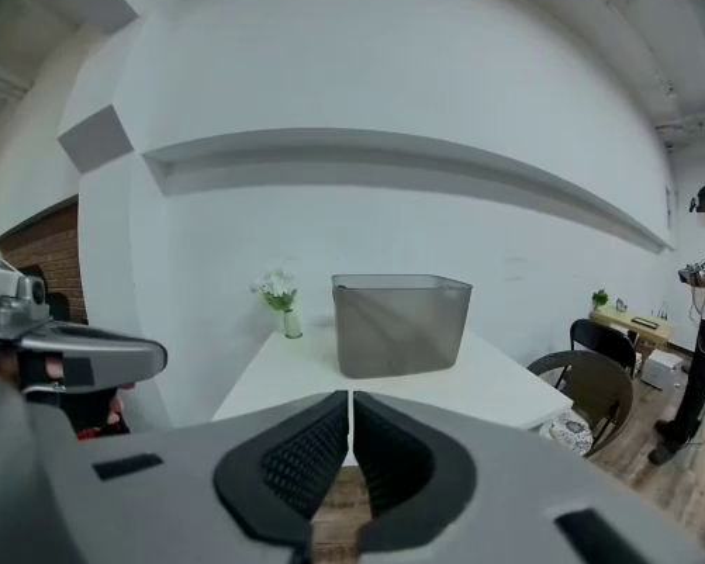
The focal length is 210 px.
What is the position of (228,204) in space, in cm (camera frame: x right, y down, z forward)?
(-49.1, -31.2, 75.2)

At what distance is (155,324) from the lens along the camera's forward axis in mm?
665

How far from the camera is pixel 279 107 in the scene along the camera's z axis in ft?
1.878

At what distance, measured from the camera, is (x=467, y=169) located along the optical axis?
83.8cm

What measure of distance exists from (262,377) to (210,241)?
1.987 feet

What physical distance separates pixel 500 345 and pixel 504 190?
0.811 meters

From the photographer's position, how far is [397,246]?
2.803 feet

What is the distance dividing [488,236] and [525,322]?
22.54 inches

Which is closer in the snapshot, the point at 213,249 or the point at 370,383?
the point at 370,383

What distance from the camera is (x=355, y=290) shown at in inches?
17.96

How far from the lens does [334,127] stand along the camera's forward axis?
60.7cm

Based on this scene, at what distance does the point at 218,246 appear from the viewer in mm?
770

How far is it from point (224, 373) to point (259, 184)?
84.0cm

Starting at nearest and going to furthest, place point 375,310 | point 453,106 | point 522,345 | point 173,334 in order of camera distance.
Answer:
point 375,310
point 453,106
point 173,334
point 522,345

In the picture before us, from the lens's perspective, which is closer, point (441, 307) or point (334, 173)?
point (441, 307)

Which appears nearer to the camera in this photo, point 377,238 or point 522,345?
point 377,238

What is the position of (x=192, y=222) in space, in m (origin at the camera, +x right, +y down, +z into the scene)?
(-0.661, -0.250, 0.740)

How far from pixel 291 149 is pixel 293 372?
0.798 m

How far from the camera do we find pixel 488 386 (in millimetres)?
447

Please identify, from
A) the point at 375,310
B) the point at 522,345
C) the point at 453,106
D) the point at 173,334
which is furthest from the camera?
the point at 522,345

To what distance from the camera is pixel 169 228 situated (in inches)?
28.65

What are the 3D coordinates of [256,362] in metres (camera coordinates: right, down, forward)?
(-0.277, 0.231, 0.558)

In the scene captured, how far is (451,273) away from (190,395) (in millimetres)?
1392
